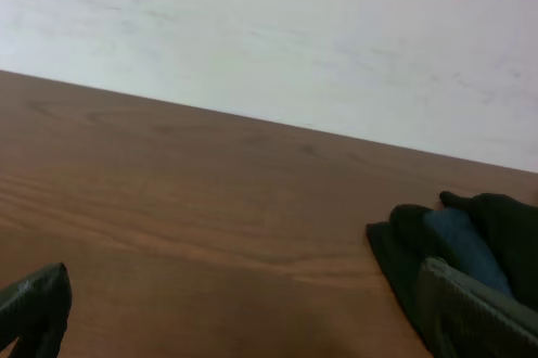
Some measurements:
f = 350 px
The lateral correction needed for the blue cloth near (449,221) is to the right.
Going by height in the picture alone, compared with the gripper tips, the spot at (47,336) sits lower.
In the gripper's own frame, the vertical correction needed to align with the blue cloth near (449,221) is 0.157 m down.
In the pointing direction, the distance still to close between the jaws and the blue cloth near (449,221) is 0.265 m.
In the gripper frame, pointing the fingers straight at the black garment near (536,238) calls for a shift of 0.315 m to the right and 0.158 m down.
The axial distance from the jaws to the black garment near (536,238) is 0.235 m.
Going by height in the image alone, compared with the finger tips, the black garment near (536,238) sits higher.
